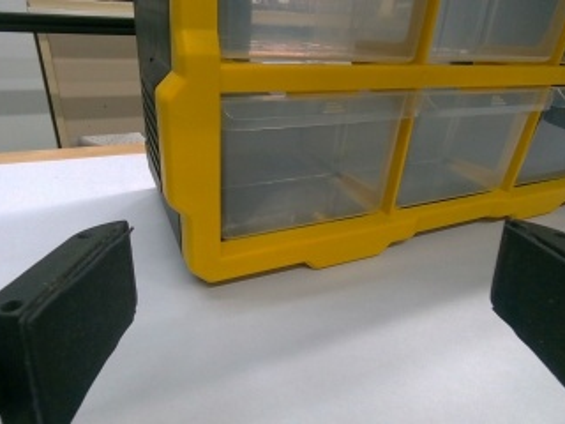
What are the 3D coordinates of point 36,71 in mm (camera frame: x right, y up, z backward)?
(-753, 429, -1140)

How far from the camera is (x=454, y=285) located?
0.784 feet

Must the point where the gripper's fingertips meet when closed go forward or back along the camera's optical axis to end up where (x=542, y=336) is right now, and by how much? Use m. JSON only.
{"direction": "back", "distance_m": 0.035}

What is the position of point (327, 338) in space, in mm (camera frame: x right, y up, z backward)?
(22, -63, -192)

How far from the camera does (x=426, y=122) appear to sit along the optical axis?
24.6cm

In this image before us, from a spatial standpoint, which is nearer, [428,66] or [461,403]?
[461,403]

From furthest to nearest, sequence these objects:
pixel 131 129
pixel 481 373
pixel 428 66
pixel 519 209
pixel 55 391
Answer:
pixel 131 129
pixel 519 209
pixel 428 66
pixel 481 373
pixel 55 391

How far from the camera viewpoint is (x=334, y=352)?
18.4 cm

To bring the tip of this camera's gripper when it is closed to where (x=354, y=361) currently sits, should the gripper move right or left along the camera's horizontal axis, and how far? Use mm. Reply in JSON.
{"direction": "right", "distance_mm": 27}

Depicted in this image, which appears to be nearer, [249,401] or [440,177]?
[249,401]

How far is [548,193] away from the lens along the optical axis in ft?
1.069

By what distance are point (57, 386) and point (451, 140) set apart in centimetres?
26.5

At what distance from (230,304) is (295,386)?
0.059m

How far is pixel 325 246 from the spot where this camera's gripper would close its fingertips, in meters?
0.124

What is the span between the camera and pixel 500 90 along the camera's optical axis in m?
0.250

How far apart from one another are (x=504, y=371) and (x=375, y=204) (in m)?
0.118

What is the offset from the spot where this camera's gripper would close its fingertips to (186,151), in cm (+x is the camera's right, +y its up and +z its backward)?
(-4.9, 3.5, -5.6)

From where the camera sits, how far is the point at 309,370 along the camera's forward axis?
0.572ft

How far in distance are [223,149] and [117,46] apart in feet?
4.110

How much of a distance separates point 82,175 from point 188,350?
9.12 inches

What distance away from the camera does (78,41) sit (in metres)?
1.165

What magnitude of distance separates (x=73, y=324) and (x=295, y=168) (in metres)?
0.164

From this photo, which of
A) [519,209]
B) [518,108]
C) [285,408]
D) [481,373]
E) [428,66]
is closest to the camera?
[285,408]

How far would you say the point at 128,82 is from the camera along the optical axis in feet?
4.210

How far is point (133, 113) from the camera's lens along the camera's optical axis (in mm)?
1338

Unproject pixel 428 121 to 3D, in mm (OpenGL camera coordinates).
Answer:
(92, 58, -245)

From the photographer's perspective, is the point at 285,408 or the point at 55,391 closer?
the point at 55,391
